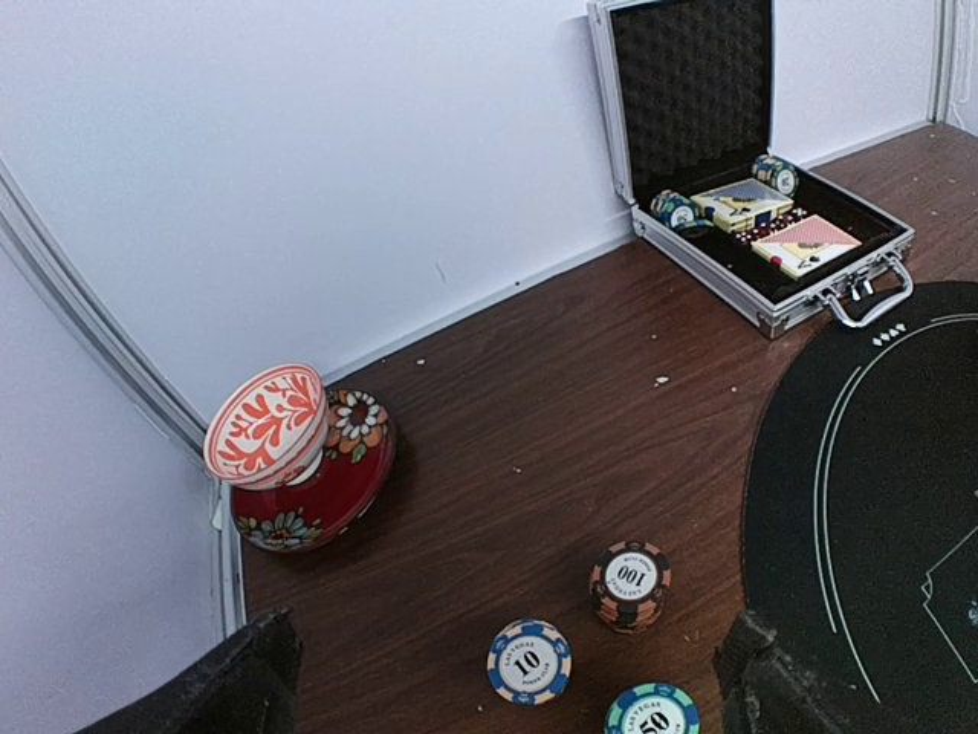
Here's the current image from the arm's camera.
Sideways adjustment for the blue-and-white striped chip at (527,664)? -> About 10 mm to the right.
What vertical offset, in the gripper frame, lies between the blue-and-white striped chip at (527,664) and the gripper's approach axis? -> About 123 mm down.
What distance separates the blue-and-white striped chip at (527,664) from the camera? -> Roughly 216 mm.
